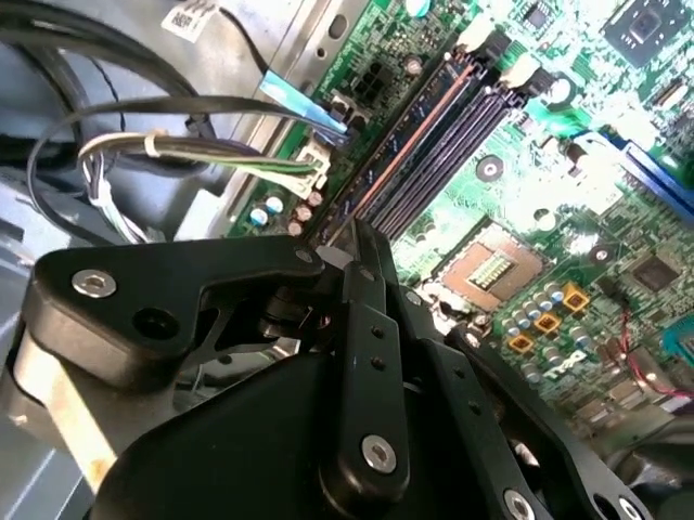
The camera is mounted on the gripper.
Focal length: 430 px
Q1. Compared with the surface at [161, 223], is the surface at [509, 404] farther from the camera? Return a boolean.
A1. False

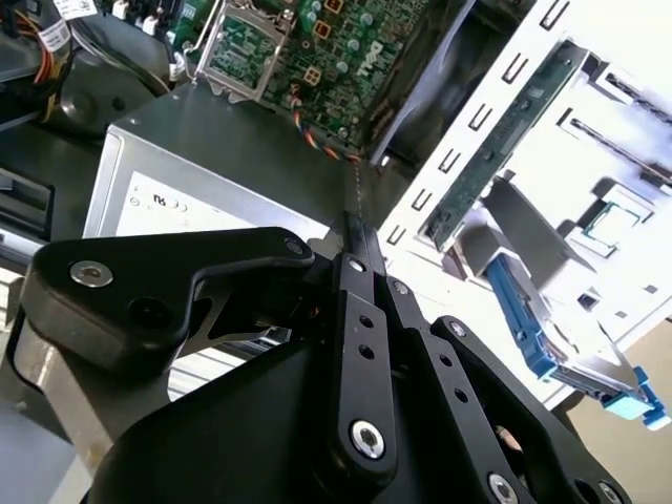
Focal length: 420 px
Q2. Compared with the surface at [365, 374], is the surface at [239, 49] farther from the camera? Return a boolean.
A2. True

